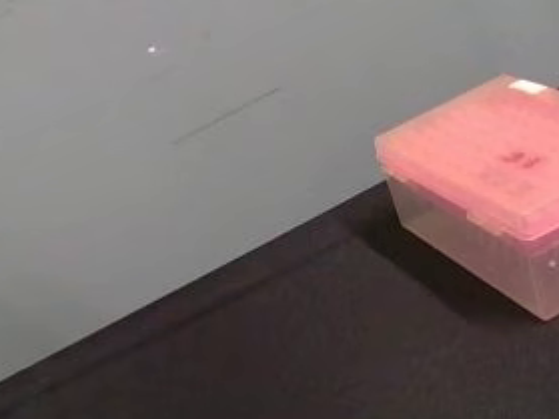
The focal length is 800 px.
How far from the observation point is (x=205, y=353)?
1.328 feet

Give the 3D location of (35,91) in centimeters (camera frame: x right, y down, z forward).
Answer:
(-20.1, -9.8, 63.1)

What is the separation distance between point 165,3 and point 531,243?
0.43 metres

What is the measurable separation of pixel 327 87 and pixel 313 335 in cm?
38.9

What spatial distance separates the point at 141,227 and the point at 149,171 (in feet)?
0.17

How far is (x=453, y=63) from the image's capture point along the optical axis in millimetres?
780

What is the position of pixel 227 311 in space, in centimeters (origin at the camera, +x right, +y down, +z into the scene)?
(-2.9, 5.4, 42.8)

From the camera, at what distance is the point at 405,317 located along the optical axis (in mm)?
375

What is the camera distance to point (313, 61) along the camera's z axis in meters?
0.72

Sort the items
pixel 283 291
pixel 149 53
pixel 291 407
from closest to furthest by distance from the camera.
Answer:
pixel 291 407 < pixel 283 291 < pixel 149 53

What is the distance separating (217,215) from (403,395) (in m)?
0.42

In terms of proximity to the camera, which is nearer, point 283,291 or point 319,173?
point 283,291

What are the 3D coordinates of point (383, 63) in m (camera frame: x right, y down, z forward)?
(0.093, -0.135, 0.751)

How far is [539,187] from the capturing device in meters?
0.33

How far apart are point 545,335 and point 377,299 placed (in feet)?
0.27

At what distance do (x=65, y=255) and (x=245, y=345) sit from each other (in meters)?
0.34

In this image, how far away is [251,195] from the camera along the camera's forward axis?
74.3 centimetres

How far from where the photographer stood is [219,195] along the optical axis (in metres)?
0.73

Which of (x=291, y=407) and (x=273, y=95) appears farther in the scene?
(x=273, y=95)

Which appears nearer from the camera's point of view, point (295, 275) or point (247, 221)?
point (295, 275)

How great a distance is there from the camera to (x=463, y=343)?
0.35 m

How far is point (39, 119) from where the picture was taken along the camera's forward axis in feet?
2.10

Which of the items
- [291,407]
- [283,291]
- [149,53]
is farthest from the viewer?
[149,53]
